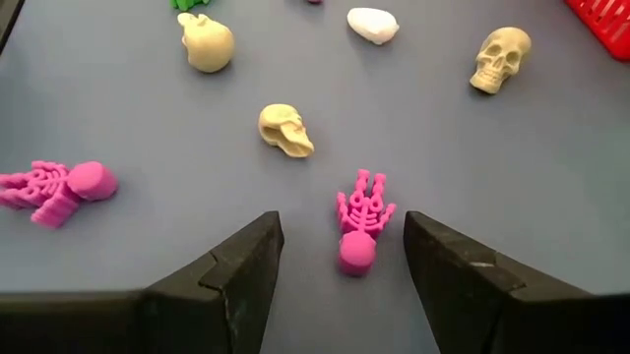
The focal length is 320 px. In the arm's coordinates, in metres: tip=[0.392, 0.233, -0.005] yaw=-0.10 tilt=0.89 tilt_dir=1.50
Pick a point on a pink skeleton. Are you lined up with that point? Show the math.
Pink skeleton: at (361, 221)
Where the gripper would land, going straight down: (343, 232)
Error right in the image ≈ 0.006 m
Error up in the image ≈ 0.001 m
Image right, in the arm's axes = (cos(yaw), sin(yaw)) = (cos(-0.10), sin(-0.10)) = (0.995, -0.100)
Image up, in the arm's axes = (-sin(yaw), cos(yaw)) = (0.100, 0.995)
Move = error right · image right + error up · image up = 0.006 · (0.995, -0.100) + 0.001 · (0.100, 0.995) = (0.006, 0.000) m
Goal = tip + move = (0.392, 0.233) + (0.006, 0.000) = (0.398, 0.233) m
Distance to move = √(0.006² + 0.000²) = 0.006 m
Lined up (within 0.02 m)? 0.006 < 0.02, so yes
